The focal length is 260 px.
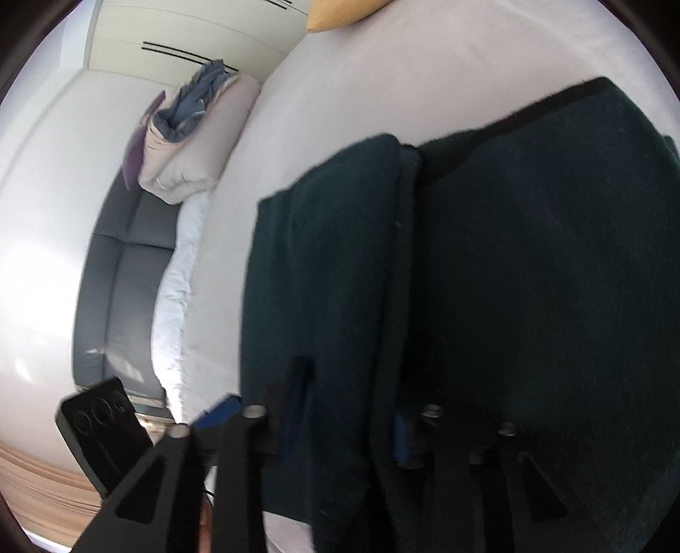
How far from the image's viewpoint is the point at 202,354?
1.815 ft

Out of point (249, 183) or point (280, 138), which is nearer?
point (280, 138)

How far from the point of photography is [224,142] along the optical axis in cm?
90.4

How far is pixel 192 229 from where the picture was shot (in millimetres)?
1018

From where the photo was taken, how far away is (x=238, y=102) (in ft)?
2.935

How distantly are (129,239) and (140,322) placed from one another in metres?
0.492

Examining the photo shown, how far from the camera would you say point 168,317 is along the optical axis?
91.5 cm

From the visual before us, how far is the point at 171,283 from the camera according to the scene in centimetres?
96.6

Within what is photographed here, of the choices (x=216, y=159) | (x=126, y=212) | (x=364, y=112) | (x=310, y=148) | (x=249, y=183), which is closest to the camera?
(x=364, y=112)

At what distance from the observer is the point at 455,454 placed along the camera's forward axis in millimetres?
61

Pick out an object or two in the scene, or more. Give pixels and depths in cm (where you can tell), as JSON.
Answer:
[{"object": "garment", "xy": [531, 277]}, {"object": "blue cloth", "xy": [191, 127], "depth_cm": 78.2}, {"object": "grey sofa", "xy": [123, 264], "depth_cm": 108.8}]

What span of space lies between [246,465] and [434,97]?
0.221 metres

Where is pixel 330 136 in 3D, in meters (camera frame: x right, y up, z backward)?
(-0.009, 0.168, -0.242)

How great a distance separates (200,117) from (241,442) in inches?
46.99

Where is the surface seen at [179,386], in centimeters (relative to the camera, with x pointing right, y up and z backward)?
(-61.7, -35.3, -82.8)

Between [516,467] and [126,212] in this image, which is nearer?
[516,467]

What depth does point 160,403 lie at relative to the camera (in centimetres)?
107.3

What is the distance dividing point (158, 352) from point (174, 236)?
2.251 ft
